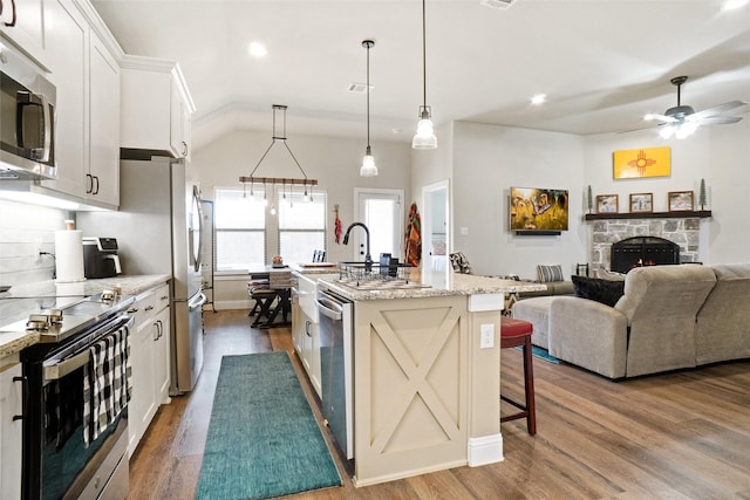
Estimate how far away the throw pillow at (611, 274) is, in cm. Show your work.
Opposite edges: (593, 270), (624, 280)
Physical size ≈ 31.9 cm
Apparent size = √((624 − 593)² + (280 − 270)²) = 33 px
Focal length ≈ 390 px
Depth = focal length × physical size ÷ apparent size = 390 × 31.9 ÷ 33 = 377.0 cm
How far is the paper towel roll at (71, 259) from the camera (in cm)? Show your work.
Opposite edges: (68, 229), (70, 282)
Physical size ≈ 31.5 cm
Apparent size = √((70 − 68)² + (282 − 229)²) = 53 px
Depth = focal length × physical size ÷ apparent size = 390 × 31.5 ÷ 53 = 231.8 cm
